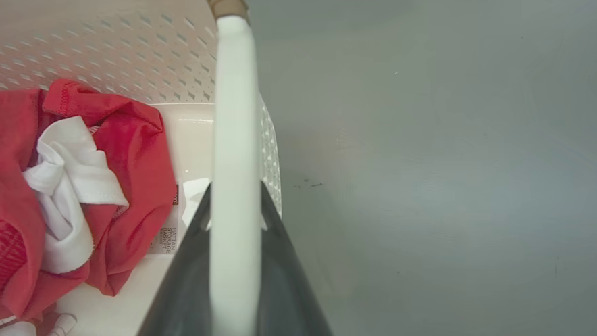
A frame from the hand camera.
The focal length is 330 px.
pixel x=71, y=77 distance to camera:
22 cm.
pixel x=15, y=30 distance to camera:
18 cm.
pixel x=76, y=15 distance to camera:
17 cm.
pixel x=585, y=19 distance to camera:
37 cm.
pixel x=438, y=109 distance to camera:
32 cm.
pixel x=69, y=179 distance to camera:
19 cm.
